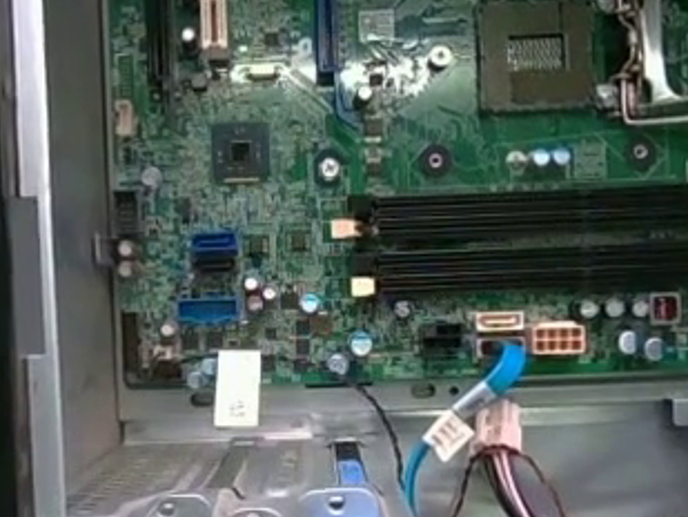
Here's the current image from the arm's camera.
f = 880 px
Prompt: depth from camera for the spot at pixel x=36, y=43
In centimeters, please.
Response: The estimated depth of the spot at pixel x=36, y=43 from the camera is 17.7 cm.

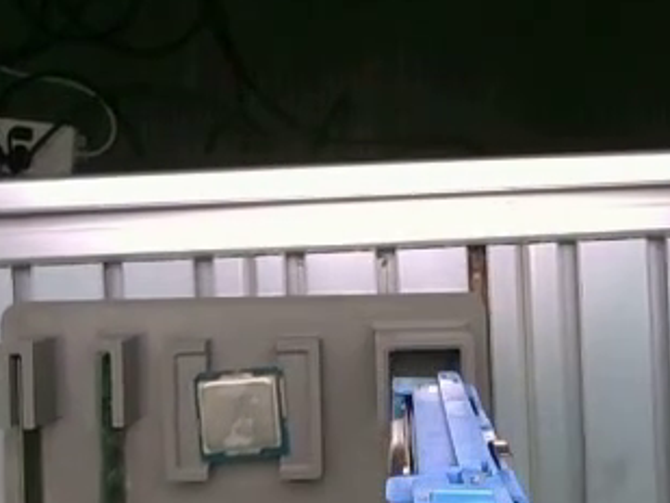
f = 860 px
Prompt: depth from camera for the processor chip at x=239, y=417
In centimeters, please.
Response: The estimated depth of the processor chip at x=239, y=417 from the camera is 35.7 cm.

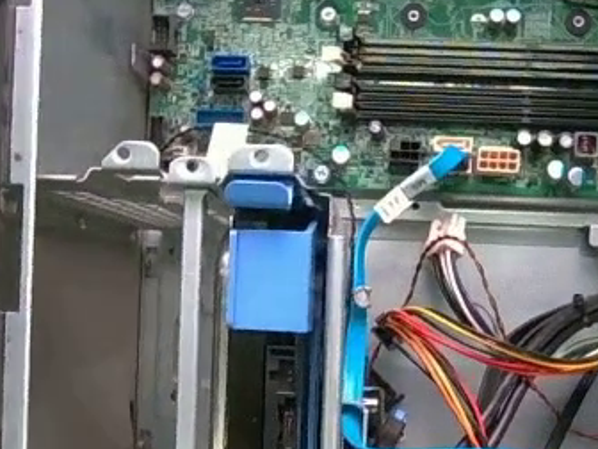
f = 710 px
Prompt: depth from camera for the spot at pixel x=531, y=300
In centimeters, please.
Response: The estimated depth of the spot at pixel x=531, y=300 from the camera is 32.1 cm.

